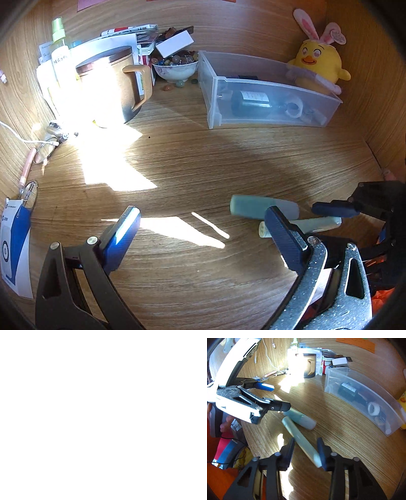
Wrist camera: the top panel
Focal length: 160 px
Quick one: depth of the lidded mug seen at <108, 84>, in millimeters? I'd say 156 millimeters.
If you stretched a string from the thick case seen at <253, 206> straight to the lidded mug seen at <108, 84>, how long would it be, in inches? Just about 8.7 inches.
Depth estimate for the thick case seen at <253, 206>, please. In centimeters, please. It's 13.1 centimeters away.
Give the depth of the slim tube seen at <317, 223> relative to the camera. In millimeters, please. About 119 millimeters.
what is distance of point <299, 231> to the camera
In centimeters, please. Approximately 7.2 centimeters.
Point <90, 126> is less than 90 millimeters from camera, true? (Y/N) N
